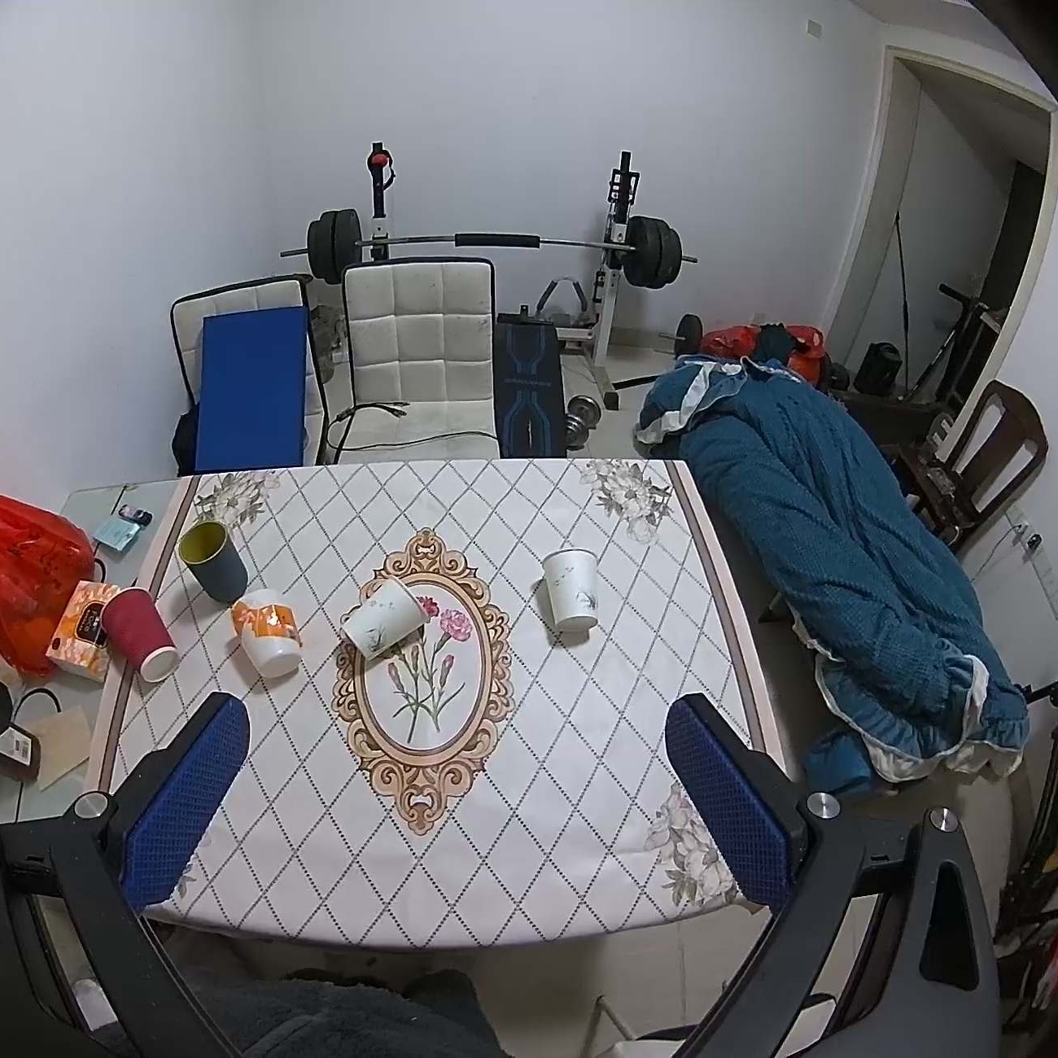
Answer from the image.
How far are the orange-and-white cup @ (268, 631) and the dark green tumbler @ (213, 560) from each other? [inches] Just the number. 4.7
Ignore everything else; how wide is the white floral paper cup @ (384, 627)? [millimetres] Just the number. 63
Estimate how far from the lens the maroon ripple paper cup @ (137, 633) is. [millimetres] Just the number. 548
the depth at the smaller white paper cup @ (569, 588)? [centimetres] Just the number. 60.2
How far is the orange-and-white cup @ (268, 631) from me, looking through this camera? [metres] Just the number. 0.557
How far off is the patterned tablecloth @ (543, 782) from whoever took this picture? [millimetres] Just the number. 513
